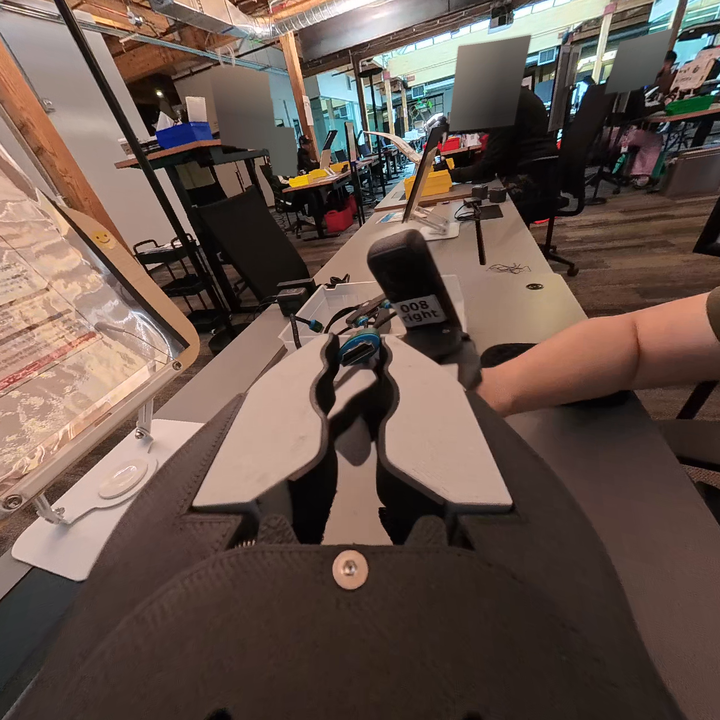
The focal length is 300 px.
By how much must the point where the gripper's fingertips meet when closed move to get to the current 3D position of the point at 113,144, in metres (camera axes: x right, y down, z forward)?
(-3.418, -2.983, 4.051)

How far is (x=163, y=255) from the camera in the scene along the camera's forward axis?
2137 mm

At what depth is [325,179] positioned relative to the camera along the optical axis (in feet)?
13.170

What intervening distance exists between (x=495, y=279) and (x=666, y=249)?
249.0 cm

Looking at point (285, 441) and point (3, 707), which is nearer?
point (285, 441)

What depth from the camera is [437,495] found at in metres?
0.065

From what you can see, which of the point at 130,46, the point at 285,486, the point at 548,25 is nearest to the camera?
the point at 285,486

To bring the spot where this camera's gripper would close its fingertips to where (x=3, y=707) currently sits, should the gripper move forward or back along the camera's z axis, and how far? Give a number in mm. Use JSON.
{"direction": "forward", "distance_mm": 112}

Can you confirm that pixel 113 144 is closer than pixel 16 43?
No

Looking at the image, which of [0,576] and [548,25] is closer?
[0,576]

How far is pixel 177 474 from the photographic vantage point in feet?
0.229

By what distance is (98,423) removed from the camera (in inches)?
12.55

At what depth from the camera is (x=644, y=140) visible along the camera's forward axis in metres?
3.282

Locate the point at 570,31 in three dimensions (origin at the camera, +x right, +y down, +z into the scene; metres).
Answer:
(3.022, -4.726, 4.344)

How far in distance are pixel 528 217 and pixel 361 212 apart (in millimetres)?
2465

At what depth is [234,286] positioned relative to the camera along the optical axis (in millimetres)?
3098

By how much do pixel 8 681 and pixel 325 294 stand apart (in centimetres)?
62.5

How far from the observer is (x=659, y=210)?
9.548ft

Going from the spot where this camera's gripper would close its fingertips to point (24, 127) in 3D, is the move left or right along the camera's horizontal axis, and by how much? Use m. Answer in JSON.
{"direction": "left", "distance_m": 2.216}

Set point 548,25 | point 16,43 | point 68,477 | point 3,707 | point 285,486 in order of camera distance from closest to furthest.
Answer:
point 285,486 < point 3,707 < point 68,477 < point 16,43 < point 548,25

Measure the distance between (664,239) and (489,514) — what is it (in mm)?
3444

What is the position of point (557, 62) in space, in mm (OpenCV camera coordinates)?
(892, -1340, 1362)

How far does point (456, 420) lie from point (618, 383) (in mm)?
382

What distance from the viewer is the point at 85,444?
299 mm

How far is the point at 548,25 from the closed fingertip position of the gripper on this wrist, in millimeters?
7201

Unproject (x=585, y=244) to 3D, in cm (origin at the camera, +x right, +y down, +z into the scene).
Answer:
(193.3, -99.2, 258.9)

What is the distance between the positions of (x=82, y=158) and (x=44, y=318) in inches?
213.26
